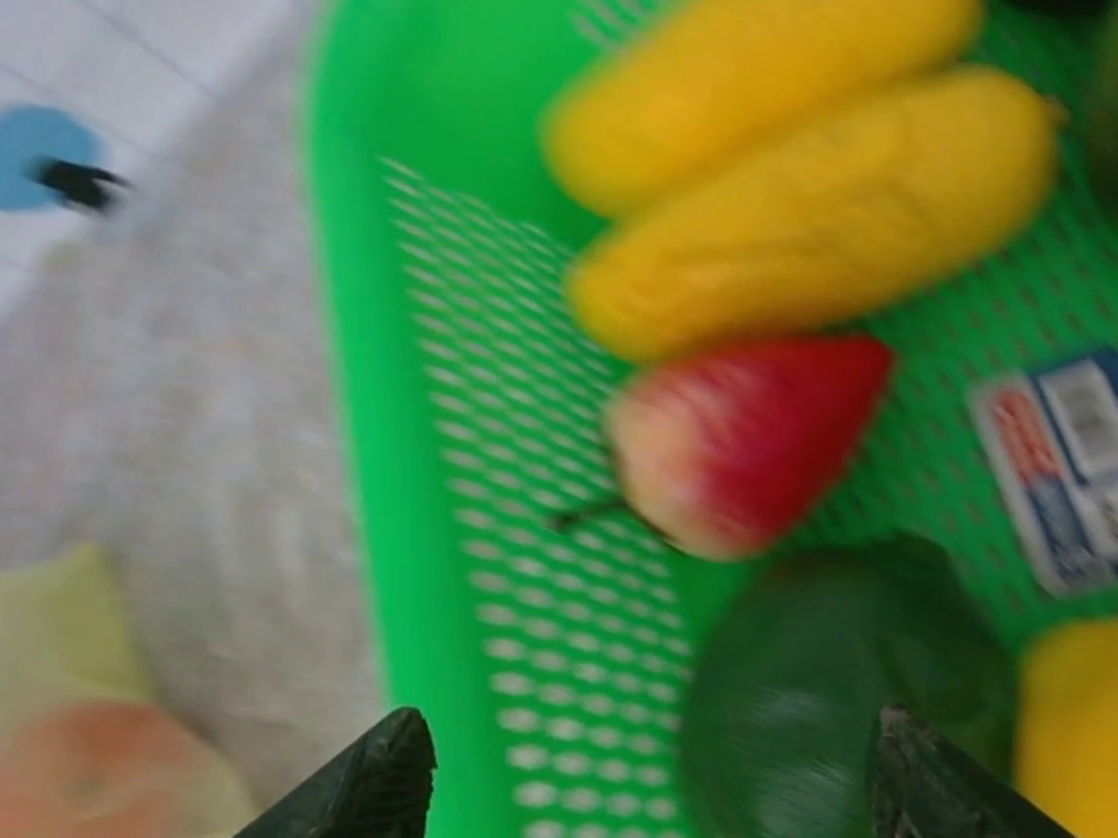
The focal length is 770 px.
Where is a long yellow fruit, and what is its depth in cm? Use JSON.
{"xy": [866, 206], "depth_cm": 17.3}
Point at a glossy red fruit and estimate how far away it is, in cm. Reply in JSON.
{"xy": [731, 438], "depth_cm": 16.5}
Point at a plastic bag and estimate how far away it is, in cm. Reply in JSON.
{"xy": [114, 799], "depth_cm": 27.8}
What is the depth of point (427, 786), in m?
0.095
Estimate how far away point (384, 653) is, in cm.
15.1
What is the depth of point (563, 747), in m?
0.160
